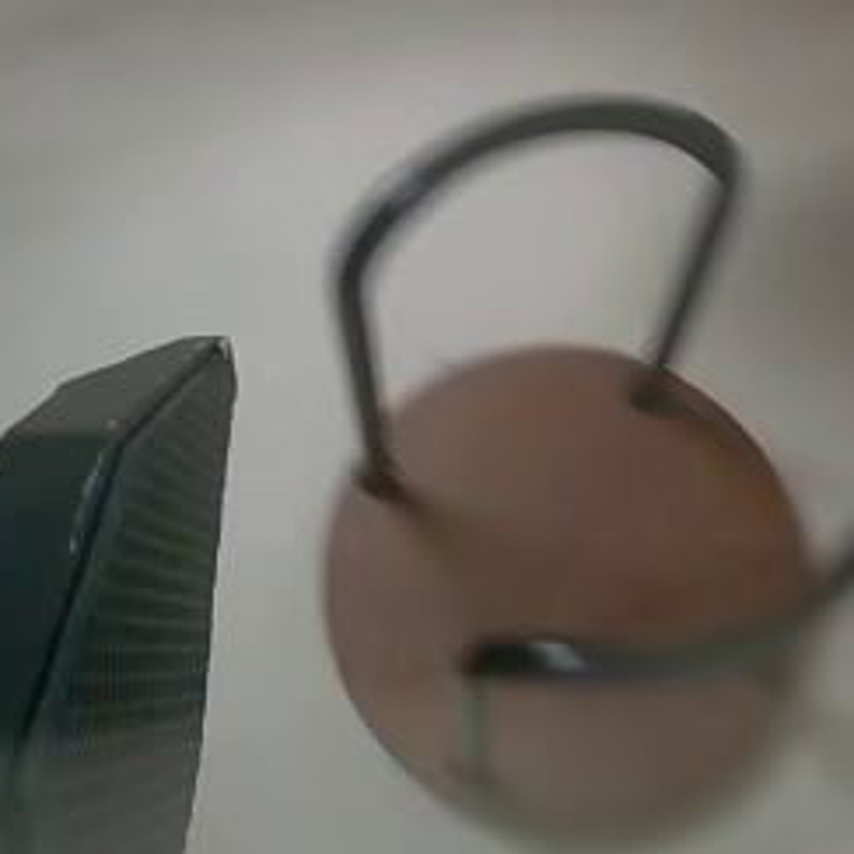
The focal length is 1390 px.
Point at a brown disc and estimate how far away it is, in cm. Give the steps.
Position in the image: (558, 512)
Edge pixels: (506, 822), (619, 359)
Apparent size = √((619 - 506)² + (822 - 359)²) = 477 px
True size ≈ 10.3 cm
Distance = focal length × true size / apparent size = 1390 × 10.3 / 477 = 30.0 cm
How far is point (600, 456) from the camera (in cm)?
31.0
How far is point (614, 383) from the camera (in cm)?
31.8
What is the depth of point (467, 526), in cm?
30.3
